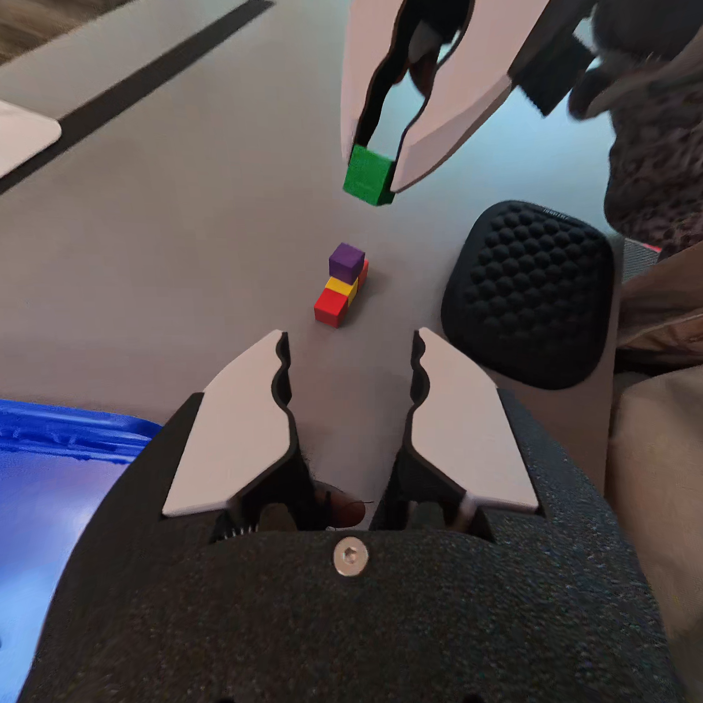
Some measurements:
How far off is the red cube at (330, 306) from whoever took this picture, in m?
0.223
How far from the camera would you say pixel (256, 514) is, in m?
0.067
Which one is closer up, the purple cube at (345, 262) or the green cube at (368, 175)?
green cube
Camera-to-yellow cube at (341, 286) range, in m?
0.230
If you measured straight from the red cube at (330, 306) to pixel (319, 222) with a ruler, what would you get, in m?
0.113
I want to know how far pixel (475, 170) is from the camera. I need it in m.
0.330
